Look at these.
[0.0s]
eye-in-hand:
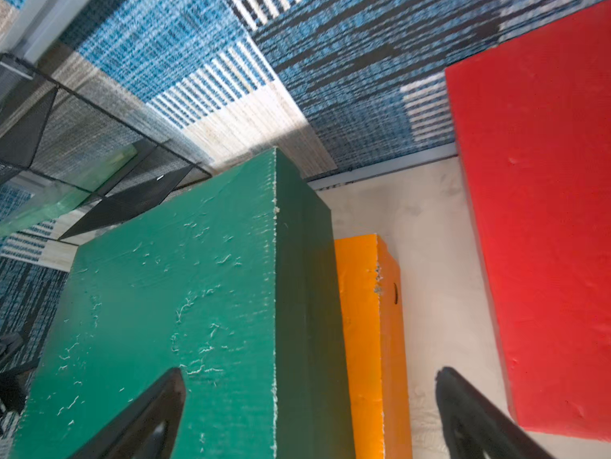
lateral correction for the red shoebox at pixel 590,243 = right
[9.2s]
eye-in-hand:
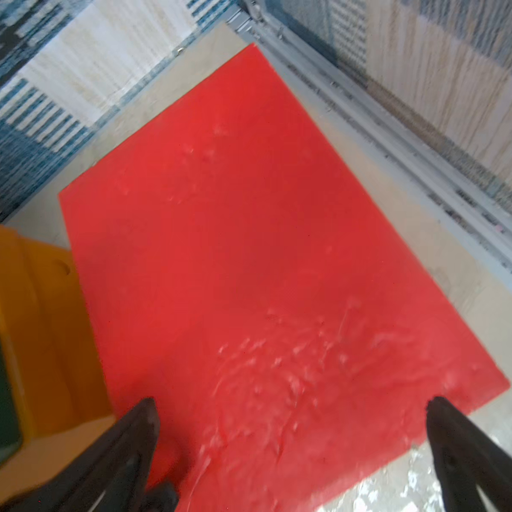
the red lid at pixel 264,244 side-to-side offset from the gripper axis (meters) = 0.024 to the left
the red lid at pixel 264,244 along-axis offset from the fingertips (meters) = 0.144
